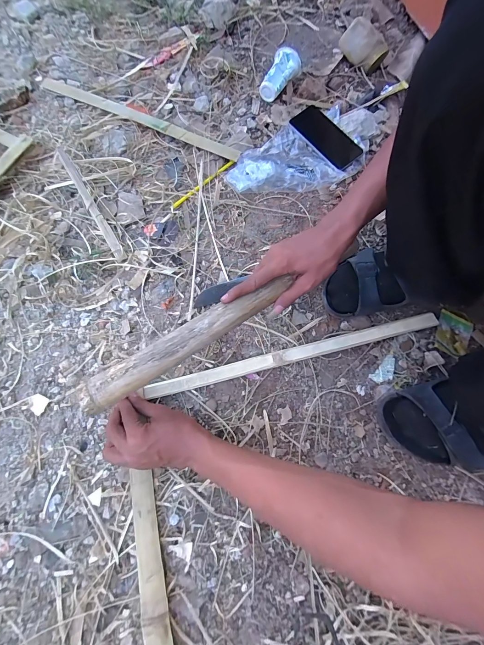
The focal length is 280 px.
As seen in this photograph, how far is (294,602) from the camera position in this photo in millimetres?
395

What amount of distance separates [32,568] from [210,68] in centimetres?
95.1

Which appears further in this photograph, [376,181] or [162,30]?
[162,30]

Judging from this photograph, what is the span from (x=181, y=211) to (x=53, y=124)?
1.229 ft

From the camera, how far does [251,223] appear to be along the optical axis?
529 millimetres

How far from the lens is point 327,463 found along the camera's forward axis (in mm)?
437

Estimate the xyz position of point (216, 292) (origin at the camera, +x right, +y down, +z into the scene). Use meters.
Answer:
(-0.046, -0.056, 0.476)

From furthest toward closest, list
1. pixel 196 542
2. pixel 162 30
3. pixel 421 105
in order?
pixel 162 30, pixel 196 542, pixel 421 105

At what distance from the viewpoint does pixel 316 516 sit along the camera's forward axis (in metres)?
0.264

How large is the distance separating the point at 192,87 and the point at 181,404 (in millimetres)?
702

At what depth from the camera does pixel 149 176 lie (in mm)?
533

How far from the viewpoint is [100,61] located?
0.601 metres

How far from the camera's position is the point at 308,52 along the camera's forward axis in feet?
2.076

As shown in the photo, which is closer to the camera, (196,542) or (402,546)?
(402,546)

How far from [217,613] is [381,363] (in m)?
0.396

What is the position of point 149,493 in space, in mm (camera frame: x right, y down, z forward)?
(-123, 220, 392)

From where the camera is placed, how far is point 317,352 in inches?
18.03

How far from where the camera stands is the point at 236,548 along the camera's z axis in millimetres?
401

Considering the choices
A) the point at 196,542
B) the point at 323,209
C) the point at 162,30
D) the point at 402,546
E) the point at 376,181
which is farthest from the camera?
the point at 162,30

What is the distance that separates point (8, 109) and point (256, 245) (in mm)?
612

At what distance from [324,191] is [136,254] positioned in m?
0.398

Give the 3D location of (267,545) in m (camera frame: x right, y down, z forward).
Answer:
(0.031, 0.285, 0.406)
